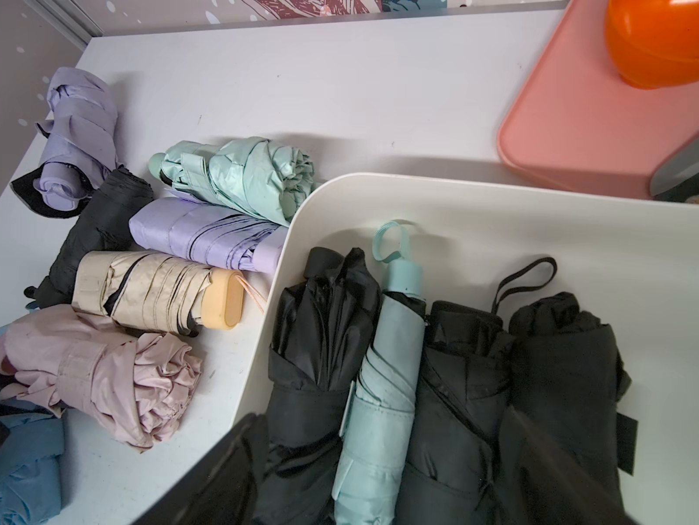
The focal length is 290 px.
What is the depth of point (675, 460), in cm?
19.2
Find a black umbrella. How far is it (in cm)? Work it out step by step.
Position in the image: (325, 321)
Edge pixels: (270, 377), (348, 394)
Apparent size = sqrt((348 - 270)^2 + (394 - 377)^2) = 80 px
True size: about 5.1 cm
Depth = focal length * true size / apparent size = 290 * 5.1 / 80 = 18.5 cm
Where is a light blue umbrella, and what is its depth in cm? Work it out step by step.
Position in the image: (381, 405)
Edge pixels: (359, 372), (416, 382)
Apparent size = sqrt((416 - 359)^2 + (382 - 372)^2) = 58 px
True size: about 3.6 cm
Depth = focal length * true size / apparent size = 290 * 3.6 / 58 = 18.0 cm
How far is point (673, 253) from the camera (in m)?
0.197
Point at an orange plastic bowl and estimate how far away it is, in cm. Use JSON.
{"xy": [672, 40], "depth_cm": 25.2}
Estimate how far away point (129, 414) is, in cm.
22.6
